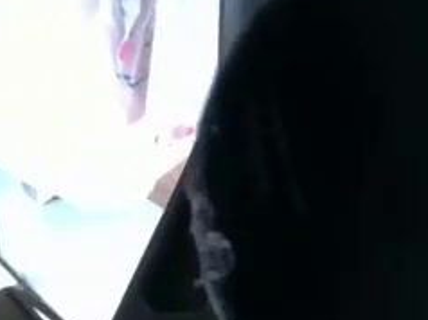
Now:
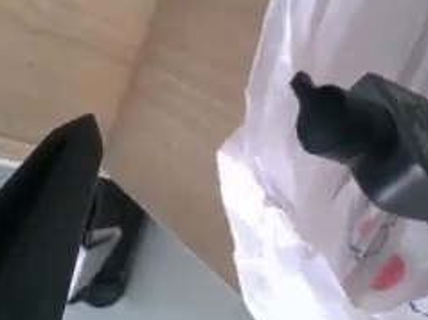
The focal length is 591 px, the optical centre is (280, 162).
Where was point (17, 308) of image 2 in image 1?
on the gripper
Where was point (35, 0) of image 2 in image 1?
out of view
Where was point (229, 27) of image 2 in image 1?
out of view
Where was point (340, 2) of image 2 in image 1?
out of view
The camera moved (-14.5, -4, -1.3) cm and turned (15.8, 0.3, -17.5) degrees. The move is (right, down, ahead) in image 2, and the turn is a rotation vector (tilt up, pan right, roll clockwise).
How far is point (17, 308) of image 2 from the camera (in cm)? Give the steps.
Match in image 1: it moves with the camera, so can't triangulate
Estimated depth ≈ 8.4 cm
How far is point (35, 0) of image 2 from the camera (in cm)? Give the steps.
Match in image 1: out of view, so can't triangulate
Estimated depth ≈ 58.9 cm
